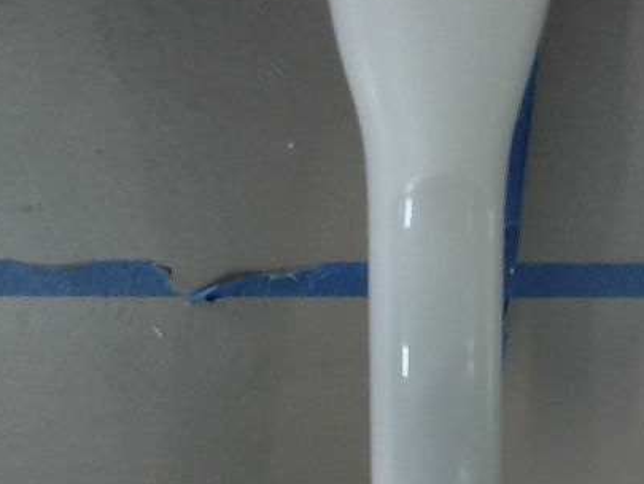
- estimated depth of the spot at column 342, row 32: 0.129 metres.
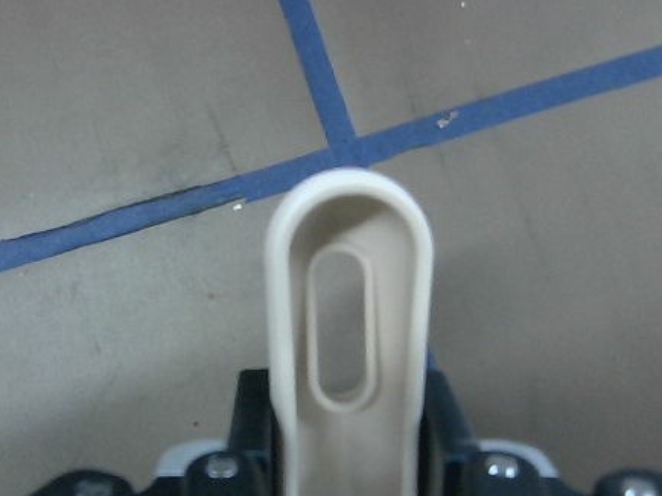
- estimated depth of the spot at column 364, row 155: 0.230 metres.
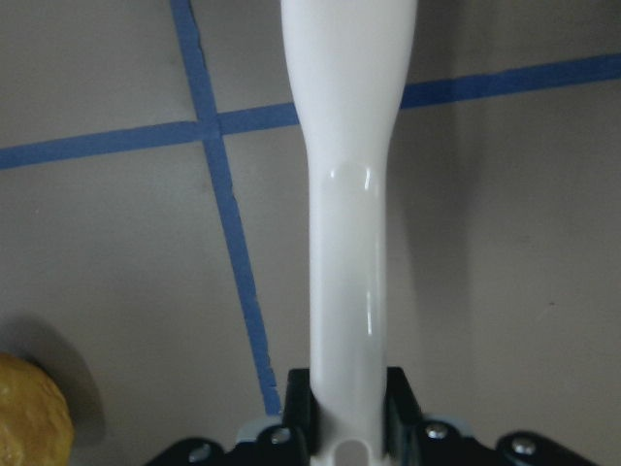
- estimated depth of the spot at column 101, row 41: 0.196 metres.
